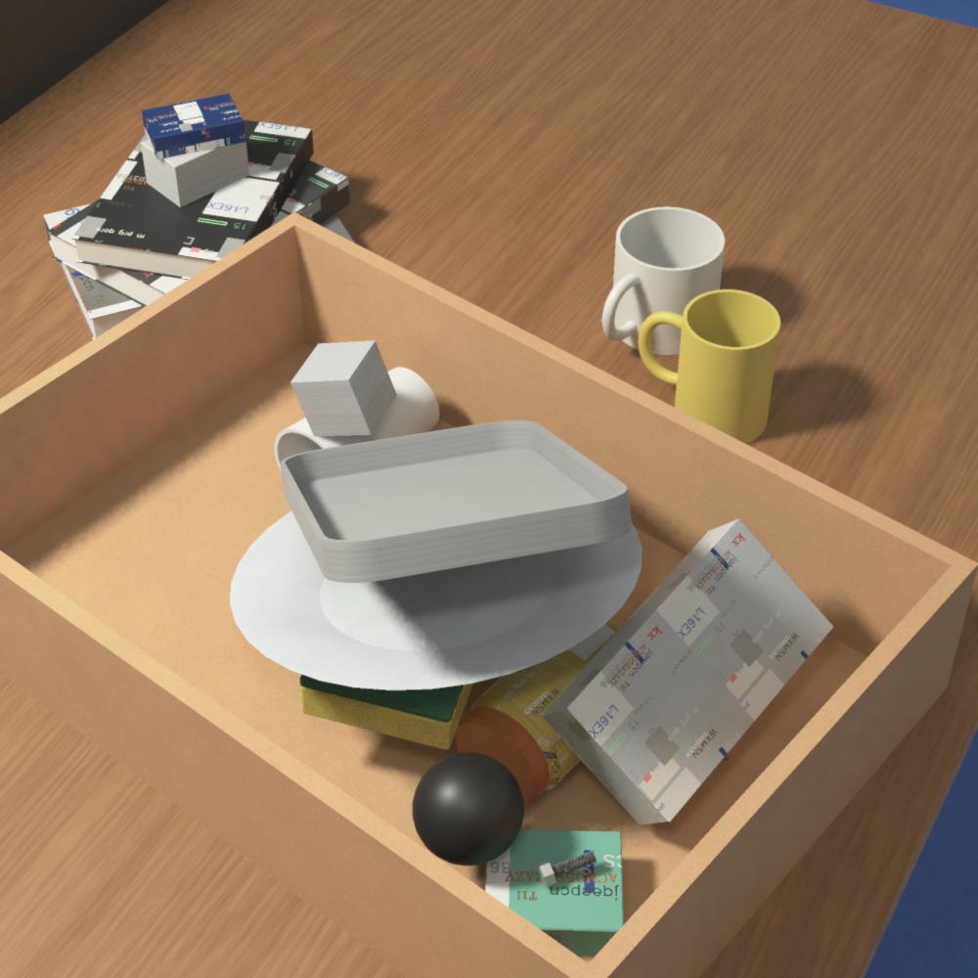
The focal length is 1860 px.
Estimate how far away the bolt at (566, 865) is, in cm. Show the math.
True size ≈ 3.6 cm
Opposite edges: (540, 877), (595, 854)
Size in the image = √((595 - 540)² + (877 - 854)²) = 60 px
Distance from the camera = focal length · true size / size in the image = 1860 · 3.6 / 60 = 111.6 cm
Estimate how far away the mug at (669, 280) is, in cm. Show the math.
True size ≈ 8.5 cm
Opposite edges: (615, 271), (719, 289)
Size in the image = √((719 - 615)² + (289 - 271)²) = 106 px
Distance from the camera = focal length · true size / size in the image = 1860 · 8.5 / 106 = 149.2 cm
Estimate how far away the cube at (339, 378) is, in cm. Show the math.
True size ≈ 7.2 cm
Opposite edges: (325, 343), (362, 434)
Size in the image = √((362 - 325)² + (434 - 343)²) = 98 px
Distance from the camera = focal length · true size / size in the image = 1860 · 7.2 / 98 = 136.7 cm
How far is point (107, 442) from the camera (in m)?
1.384
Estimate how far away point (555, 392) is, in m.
1.343
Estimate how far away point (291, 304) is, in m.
1.486
